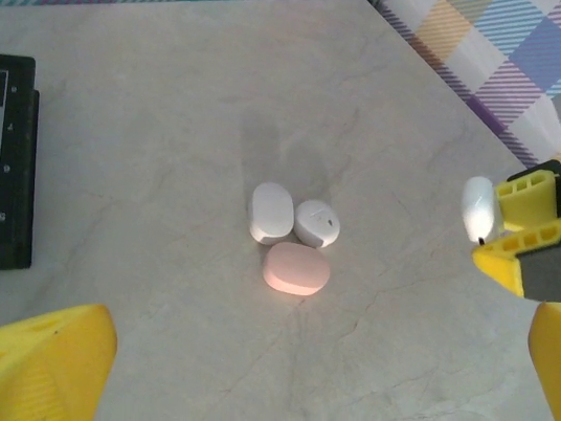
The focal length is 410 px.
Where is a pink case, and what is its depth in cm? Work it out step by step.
Location: (295, 268)
Endpoints: (265, 262), (328, 276)
Apparent span = √((328 − 265)² + (276 − 262)²) = 65 px
True span ≈ 5.8 cm
Distance = focal length × true span ÷ apparent span = 410 × 5.8 ÷ 65 = 36.6 cm
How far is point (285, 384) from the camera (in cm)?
32.0
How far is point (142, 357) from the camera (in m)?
0.29
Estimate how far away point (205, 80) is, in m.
0.49
